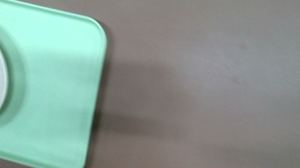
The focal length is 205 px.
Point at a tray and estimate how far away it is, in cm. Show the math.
Position in the image: (49, 91)
Edge pixels: (15, 162), (43, 7)
Size in the image = √((43 - 15)² + (162 - 7)²) = 158 px
Actual size ≈ 27.3 cm
Distance = focal length · actual size / size in the image = 205 · 27.3 / 158 = 35.4 cm
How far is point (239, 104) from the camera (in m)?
0.310
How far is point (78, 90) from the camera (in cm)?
33.0
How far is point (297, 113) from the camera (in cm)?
30.3
